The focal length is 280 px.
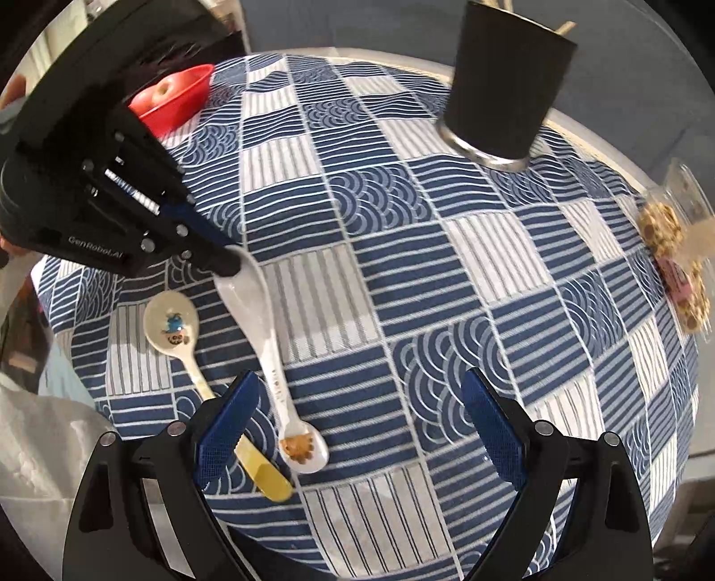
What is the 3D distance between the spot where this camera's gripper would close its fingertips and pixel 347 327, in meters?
0.04

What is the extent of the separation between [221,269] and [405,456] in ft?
0.51

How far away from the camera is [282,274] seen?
0.600 feet

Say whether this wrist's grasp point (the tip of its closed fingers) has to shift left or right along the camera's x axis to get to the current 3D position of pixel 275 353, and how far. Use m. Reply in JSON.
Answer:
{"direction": "left", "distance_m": 0.049}

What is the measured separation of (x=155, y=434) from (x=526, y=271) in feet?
0.98

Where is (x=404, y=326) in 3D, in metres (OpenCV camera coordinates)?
(0.030, 0.018, 0.168)

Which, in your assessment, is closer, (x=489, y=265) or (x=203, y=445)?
(x=203, y=445)

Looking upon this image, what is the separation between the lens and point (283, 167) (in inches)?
8.92

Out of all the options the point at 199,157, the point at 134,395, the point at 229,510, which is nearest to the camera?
the point at 229,510

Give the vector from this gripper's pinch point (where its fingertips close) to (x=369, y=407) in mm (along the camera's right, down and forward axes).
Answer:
(6, 27, 20)

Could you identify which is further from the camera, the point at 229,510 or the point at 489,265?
the point at 489,265

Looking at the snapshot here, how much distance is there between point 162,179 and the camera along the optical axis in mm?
115

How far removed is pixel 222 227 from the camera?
20.1 centimetres

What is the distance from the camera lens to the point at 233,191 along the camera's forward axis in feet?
0.71

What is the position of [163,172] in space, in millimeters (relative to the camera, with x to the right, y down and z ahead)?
(-111, -72, 117)

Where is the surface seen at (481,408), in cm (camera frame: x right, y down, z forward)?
(4.7, 4.2, 8.9)

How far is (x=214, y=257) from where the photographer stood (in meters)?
0.14

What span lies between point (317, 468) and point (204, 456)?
0.09 m

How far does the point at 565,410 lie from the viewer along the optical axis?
141 mm

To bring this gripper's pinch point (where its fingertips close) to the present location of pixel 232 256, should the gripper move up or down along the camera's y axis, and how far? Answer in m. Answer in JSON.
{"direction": "up", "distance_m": 0.061}

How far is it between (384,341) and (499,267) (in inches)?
4.09

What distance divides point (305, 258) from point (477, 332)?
12.6 centimetres

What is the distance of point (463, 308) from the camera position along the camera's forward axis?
0.17 meters

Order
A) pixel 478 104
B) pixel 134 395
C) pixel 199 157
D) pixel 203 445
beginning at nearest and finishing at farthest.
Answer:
pixel 203 445 < pixel 134 395 < pixel 478 104 < pixel 199 157

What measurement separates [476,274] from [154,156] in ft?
0.74

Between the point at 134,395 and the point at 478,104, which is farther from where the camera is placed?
the point at 478,104

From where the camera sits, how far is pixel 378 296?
6.93 inches
